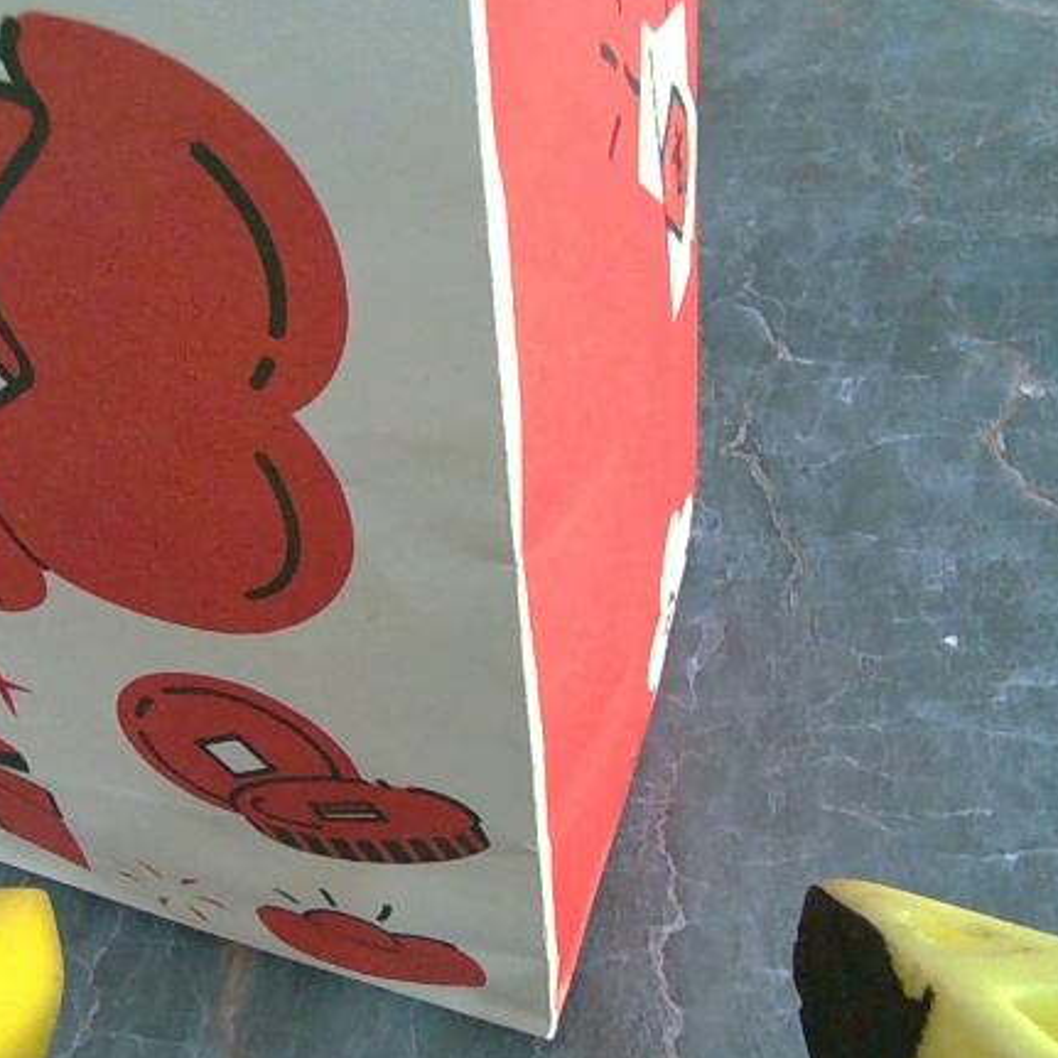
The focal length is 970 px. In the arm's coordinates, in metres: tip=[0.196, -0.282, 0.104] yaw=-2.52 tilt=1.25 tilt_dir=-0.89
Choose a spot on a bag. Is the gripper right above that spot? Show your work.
Bag: at (52, 246)
Going straight down, the gripper lands: below the image
Error right in the image ~ -0.023 m
Error up in the image ~ 0.041 m
Image right, in the arm's axes = (cos(yaw), sin(yaw)) = (cos(-2.52), sin(-2.52)) = (-0.813, -0.582)
Image up, in the arm's axes = (-sin(yaw), cos(yaw)) = (0.582, -0.813)
Move = error right * image right + error up * image up = -0.023 * (-0.813, -0.582) + 0.041 * (0.582, -0.813) = (0.043, -0.020) m
Target = tip + move = (0.196, -0.282) + (0.043, -0.020) = (0.239, -0.302) m
Distance to move = sqrt(0.043**2 + (-0.020)**2) = 0.047 m
Lined up (within 0.02 m)? 0.047 >= 0.02, so no
